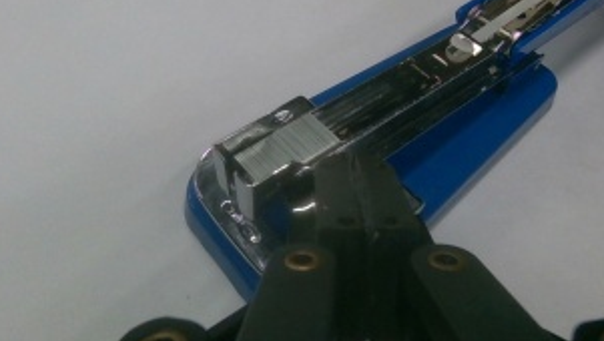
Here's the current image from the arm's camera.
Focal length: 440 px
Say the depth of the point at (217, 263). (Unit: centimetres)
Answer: The point at (217, 263) sits about 12.1 centimetres away.
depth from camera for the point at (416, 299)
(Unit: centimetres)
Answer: Close to 6.6 centimetres.
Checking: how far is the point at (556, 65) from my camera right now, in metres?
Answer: It's about 0.175 metres away.
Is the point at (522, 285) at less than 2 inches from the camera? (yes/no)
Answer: no
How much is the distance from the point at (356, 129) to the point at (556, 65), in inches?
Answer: My estimate is 4.6 inches.
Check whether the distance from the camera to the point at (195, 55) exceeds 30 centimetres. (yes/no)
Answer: no
